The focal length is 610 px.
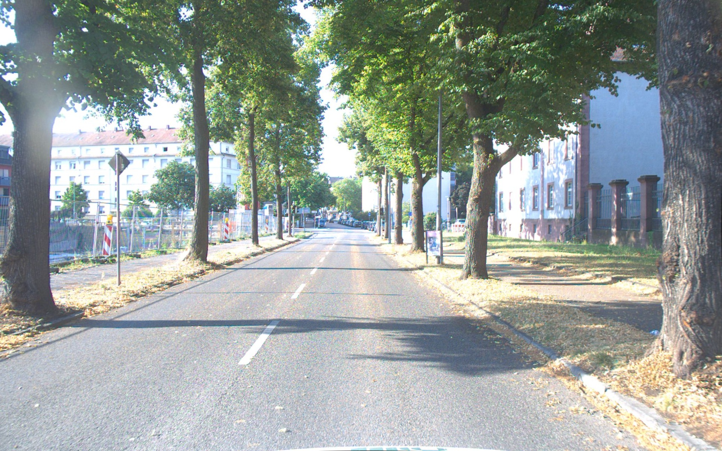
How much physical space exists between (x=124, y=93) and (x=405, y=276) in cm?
1045

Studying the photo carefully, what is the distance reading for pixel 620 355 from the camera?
607 centimetres

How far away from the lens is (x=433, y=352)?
745 centimetres

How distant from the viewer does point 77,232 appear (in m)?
19.2

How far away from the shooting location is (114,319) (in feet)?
34.4

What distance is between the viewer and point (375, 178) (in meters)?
62.4

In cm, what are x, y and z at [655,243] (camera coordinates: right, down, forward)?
(1454, 105, 3056)

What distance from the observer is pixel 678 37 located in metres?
5.46

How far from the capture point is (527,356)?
734 cm

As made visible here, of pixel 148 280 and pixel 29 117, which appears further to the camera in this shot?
pixel 148 280

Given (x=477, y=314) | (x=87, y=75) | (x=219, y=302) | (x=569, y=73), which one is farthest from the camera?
(x=569, y=73)

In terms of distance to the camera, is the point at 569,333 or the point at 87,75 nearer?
the point at 569,333

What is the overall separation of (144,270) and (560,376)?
54.4ft

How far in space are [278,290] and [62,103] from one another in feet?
21.1

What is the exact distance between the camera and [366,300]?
41.2 ft

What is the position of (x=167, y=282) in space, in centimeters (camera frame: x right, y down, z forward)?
(-533, 154, 1622)

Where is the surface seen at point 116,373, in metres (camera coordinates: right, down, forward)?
(-2.66, 1.53, 6.42)

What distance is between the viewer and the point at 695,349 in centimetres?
517

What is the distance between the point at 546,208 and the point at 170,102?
3162 cm

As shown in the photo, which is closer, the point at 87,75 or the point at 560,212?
the point at 87,75

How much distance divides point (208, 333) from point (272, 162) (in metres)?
36.4

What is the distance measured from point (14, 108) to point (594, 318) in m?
9.04

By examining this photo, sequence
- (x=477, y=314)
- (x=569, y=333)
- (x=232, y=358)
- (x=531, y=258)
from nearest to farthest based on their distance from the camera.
(x=232, y=358)
(x=569, y=333)
(x=477, y=314)
(x=531, y=258)
